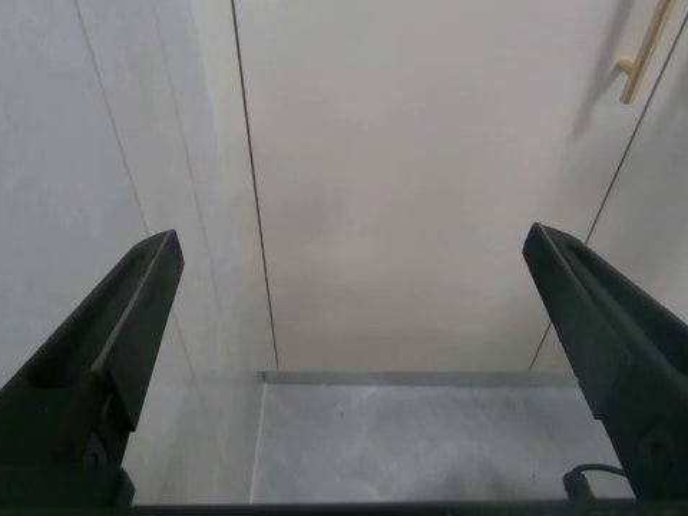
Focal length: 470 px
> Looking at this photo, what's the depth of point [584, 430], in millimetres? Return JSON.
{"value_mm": 842}
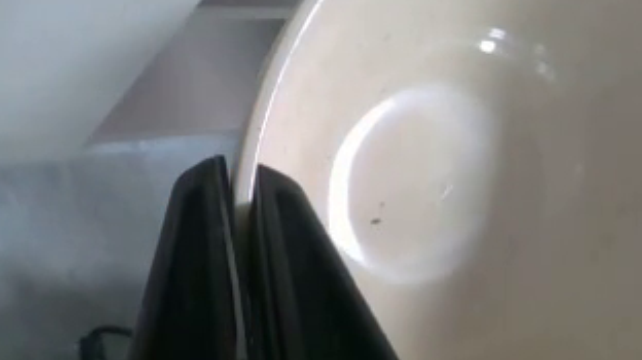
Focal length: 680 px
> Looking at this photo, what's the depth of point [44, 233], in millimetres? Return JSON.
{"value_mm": 770}
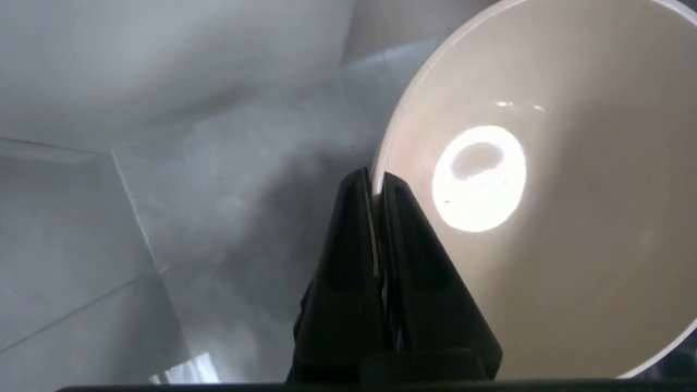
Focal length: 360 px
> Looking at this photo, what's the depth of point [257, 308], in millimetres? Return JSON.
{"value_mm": 699}
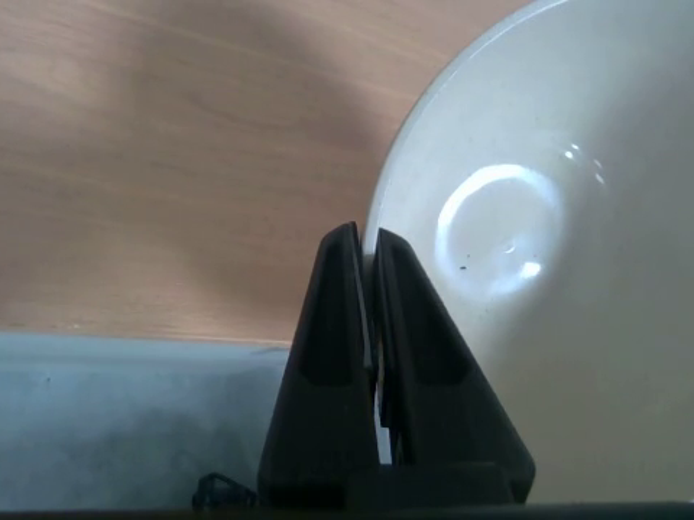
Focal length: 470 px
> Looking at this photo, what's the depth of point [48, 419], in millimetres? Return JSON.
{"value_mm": 774}
